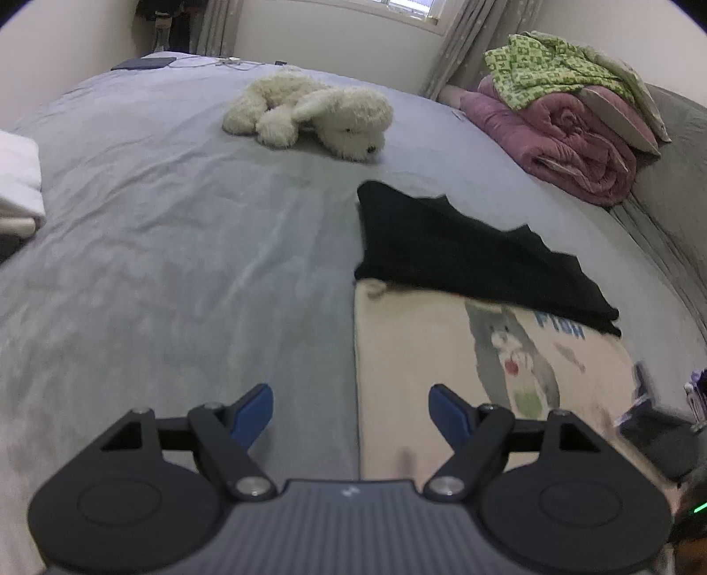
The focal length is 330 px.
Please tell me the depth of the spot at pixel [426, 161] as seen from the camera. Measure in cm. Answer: roughly 58.2 cm
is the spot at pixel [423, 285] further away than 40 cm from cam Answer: nope
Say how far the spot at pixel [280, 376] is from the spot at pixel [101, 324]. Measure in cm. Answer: roughly 14.0 cm
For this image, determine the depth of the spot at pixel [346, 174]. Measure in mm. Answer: roughly 440 mm
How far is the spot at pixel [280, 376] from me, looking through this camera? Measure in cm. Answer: roughly 21.0 cm
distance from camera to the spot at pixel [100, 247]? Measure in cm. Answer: roughly 23.4 cm
